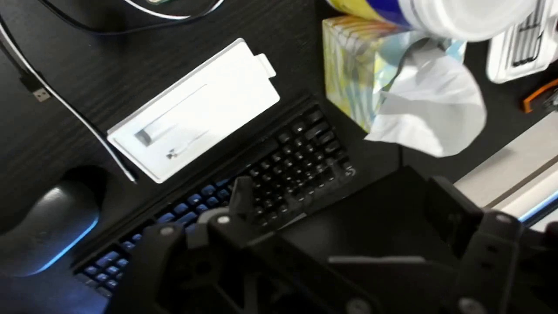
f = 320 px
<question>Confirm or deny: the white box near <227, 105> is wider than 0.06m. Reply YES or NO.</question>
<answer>YES.</answer>
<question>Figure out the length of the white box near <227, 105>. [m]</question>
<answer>0.216</answer>
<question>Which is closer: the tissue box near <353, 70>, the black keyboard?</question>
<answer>tissue box</answer>
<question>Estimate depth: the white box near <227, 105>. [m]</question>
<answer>0.431</answer>
